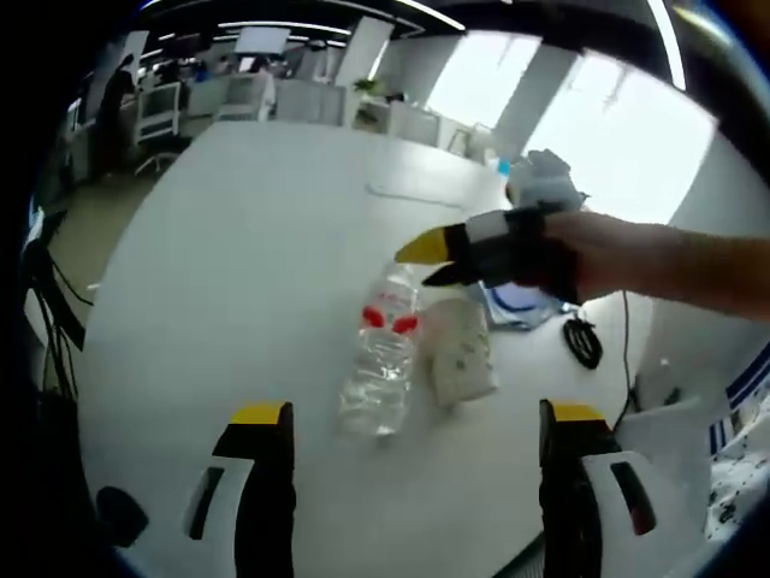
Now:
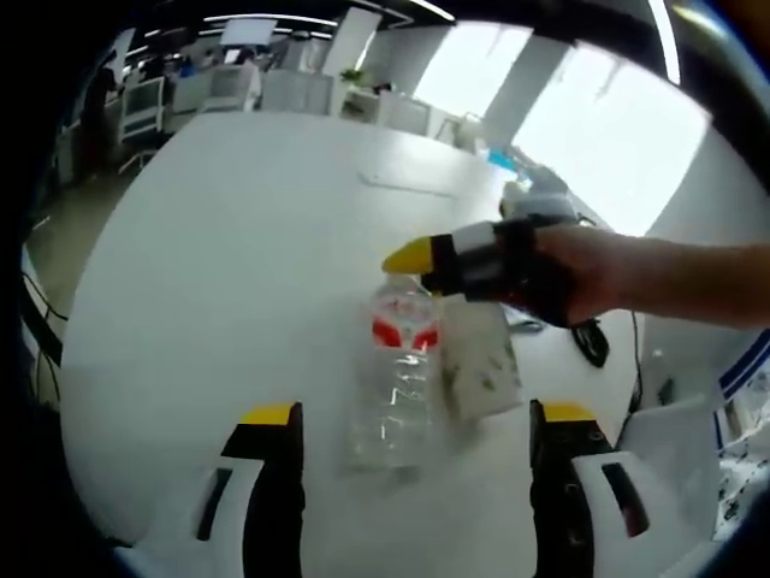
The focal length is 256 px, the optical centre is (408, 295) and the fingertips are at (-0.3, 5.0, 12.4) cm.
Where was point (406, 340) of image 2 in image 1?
[388, 324]
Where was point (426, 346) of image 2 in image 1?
[408, 332]
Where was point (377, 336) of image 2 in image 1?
[365, 321]
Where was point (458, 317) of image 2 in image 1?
[443, 312]
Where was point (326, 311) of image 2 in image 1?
[329, 306]
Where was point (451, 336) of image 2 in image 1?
[434, 328]
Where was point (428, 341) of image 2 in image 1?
[410, 327]
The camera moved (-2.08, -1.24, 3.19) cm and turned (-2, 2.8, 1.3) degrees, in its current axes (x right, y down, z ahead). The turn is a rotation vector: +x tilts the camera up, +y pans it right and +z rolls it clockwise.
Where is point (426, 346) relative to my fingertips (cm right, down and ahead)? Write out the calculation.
In image 1: (408, 332)
Lens distortion: small
Without the rotation = (408, 332) rotated by (2, -2.8, -1.3) degrees = (396, 323)
Parallax in x = 396 - 426 = -30 px
Pixels from centre = 396 - 408 = -12 px
Depth = (focal length * move right - pixels from centre * move ahead) / parallax = (256 * (-2.08) - (-12) * 3.19) / (-30) = (-532.48 - (-38.28)) / (-30) = -494.2 / (-30) = 16.5 cm
Right of the camera = (x - centre x) * depth / focal length = (426 - 408) * 16.5 / 256 = 1.2 cm
Down from the camera = (y - centre y) * depth / focal length = (346 - 295) * 16.5 / 256 = 3.3 cm
Offset = (right, down, depth) - fingertips = (1.2, 3.3, 16.5) - (-0.3, 5.0, 12.4) = (1.5, -1.7, 4.1) cm
Between the fingers? no
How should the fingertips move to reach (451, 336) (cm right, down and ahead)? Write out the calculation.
In image 1: (434, 328)
Lens distortion: small
Without the rotation = (434, 328) rotated by (2, -2.8, -1.3) degrees = (422, 318)
Parallax in x = 422 - 451 = -29 px
Pixels from centre = 422 - 408 = 14 px
Depth = (focal length * move right - pixels from centre * move ahead) / parallax = (256 * (-2.08) - 14 * 3.19) / (-29) = (-532.48 - 44.66) / (-29) = -577.14 / (-29) = 19.9 cm
Right of the camera = (x - centre x) * depth / focal length = (451 - 408) * 19.9 / 256 = 3.3 cm
Down from the camera = (y - centre y) * depth / focal length = (336 - 295) * 19.9 / 256 = 3.2 cm
Offset = (right, down, depth) - fingertips = (3.3, 3.2, 19.9) - (-0.3, 5.0, 12.4) = (3.6, -1.8, 7.5) cm
Between the fingers? no
